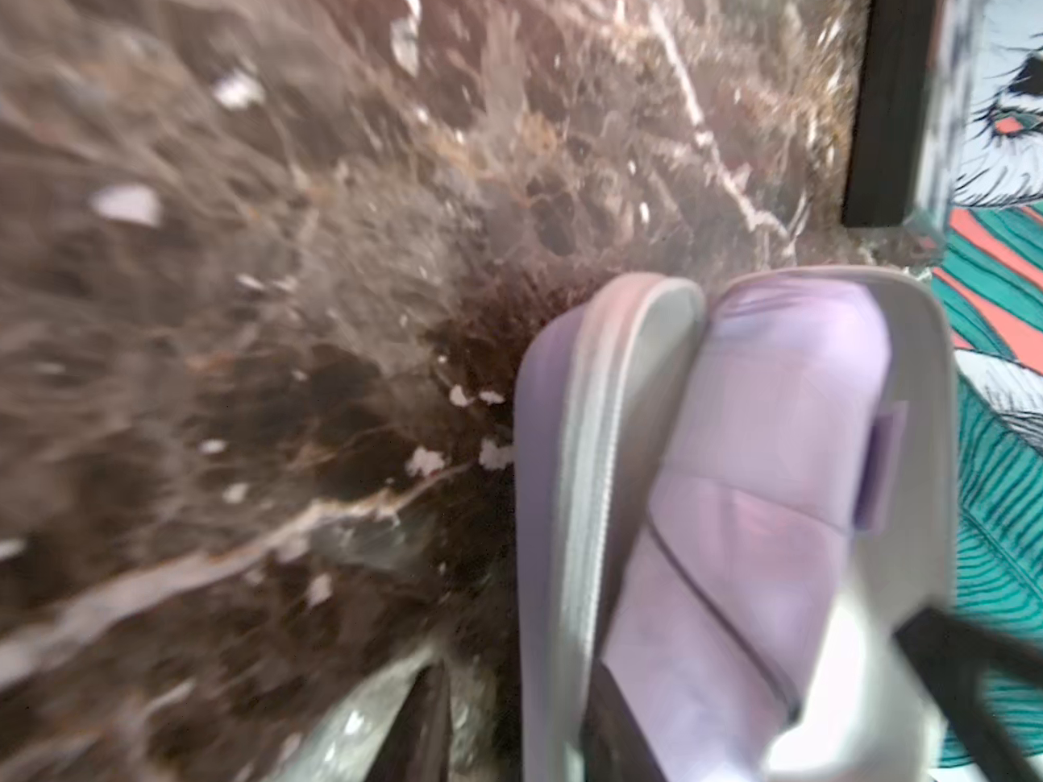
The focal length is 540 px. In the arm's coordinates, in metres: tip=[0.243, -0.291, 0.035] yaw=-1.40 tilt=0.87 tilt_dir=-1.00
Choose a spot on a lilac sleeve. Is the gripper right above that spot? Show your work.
Lilac sleeve: pixel (585, 447)
Spot straight below the gripper: (505, 686)
Gap right in the picture ≈ 0.003 m
Gap up in the picture ≈ 0.042 m
Picture right, in the arm's axes = (cos(yaw), sin(yaw)) = (cos(-1.40), sin(-1.40)) = (0.170, -0.985)
Picture up, in the arm's axes = (-sin(yaw), cos(yaw)) = (0.985, 0.170)
Move = gap right · picture right + gap up · picture up = 0.003 · (0.170, -0.985) + 0.042 · (0.985, 0.170) = (0.042, 0.004) m
Goal = tip + move = (0.243, -0.291) + (0.042, 0.004) = (0.285, -0.287) m
Distance to move = √(0.042² + 0.004²) = 0.042 m
Lined up (within 0.02 m)? 0.042 ≥ 0.02, so no
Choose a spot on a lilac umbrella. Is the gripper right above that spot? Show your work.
Lilac umbrella: pixel (766, 447)
Spot straight below the gripper: (505, 686)
Gap right in the picture ≈ 0.060 m
Gap up in the picture ≈ 0.032 m
Picture right, in the arm's axes = (cos(yaw), sin(yaw)) = (cos(-1.40), sin(-1.40)) = (0.170, -0.985)
Picture up, in the arm's axes = (-sin(yaw), cos(yaw)) = (0.985, 0.170)
Move = gap right · picture right + gap up · picture up = 0.060 · (0.170, -0.985) + 0.032 · (0.985, 0.170) = (0.042, -0.054) m
Goal = tip + move = (0.243, -0.291) + (0.042, -0.054) = (0.285, -0.345) m
Distance to move = √(0.042² + (-0.054)²) = 0.068 m
Lined up (within 0.02 m)? 0.068 ≥ 0.02, so no
